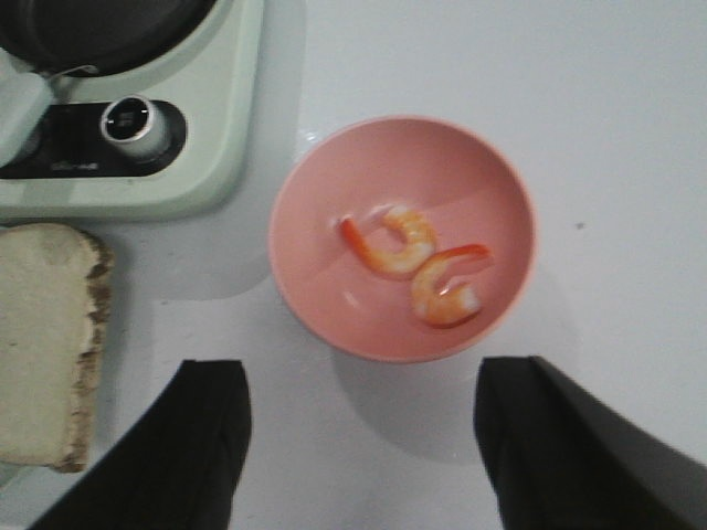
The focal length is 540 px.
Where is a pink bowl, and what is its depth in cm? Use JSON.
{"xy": [425, 165], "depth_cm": 30.8}
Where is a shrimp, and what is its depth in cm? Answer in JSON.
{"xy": [447, 308], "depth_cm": 29.0}
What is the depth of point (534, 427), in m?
0.09
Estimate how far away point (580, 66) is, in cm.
35.3
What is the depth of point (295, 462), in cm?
29.9
